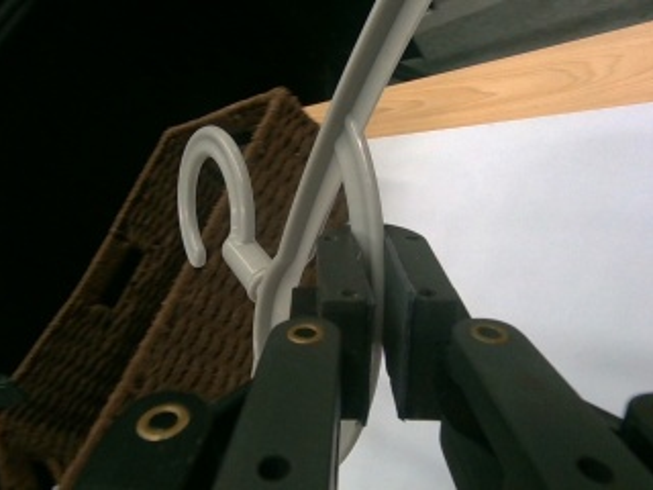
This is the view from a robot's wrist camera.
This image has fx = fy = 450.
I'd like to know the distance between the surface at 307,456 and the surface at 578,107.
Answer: about 36.7 centimetres
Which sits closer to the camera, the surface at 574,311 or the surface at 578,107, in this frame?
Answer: the surface at 574,311
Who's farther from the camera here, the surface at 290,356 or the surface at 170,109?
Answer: the surface at 170,109
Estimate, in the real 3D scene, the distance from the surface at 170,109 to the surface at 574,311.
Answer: about 87.2 centimetres
